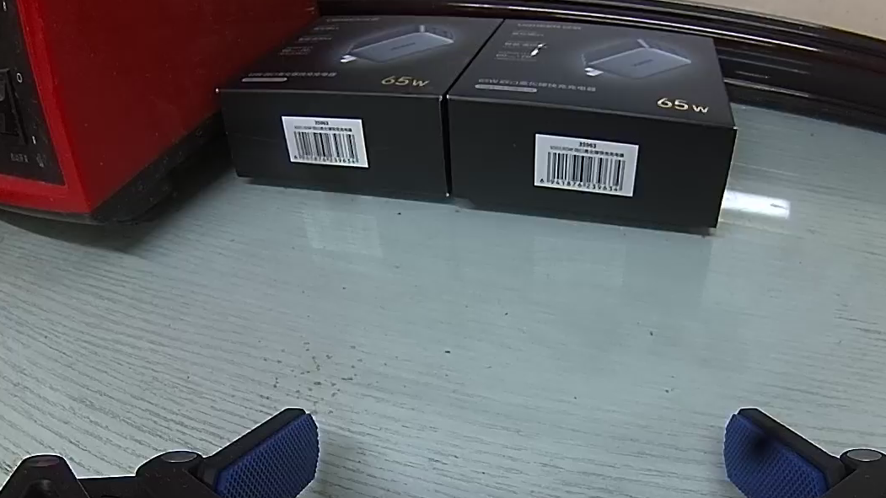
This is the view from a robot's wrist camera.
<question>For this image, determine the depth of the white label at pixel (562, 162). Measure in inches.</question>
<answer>8.8 inches</answer>
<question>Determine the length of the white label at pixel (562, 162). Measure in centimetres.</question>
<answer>3.6 centimetres</answer>
